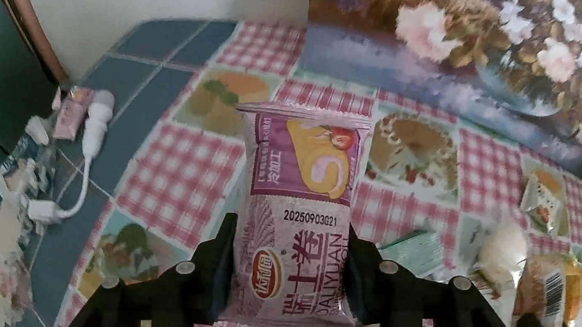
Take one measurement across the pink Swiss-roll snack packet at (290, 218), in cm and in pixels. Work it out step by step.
Physical span ≈ 4.1 cm
Edges: (238, 214), (349, 223)
Span in the image = sqrt((349 - 238)^2 + (223 - 214)^2) = 111 px
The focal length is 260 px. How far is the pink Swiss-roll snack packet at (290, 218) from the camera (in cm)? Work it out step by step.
Distance from the camera = focal length * physical span / span in the image = 260 * 4.1 / 111 = 9.6 cm
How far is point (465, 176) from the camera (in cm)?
24.5
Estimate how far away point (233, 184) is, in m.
0.258
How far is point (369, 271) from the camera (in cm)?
7.4
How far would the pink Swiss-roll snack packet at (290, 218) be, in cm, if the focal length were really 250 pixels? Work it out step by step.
Distance from the camera = focal length * physical span / span in the image = 250 * 4.1 / 111 = 9.2 cm
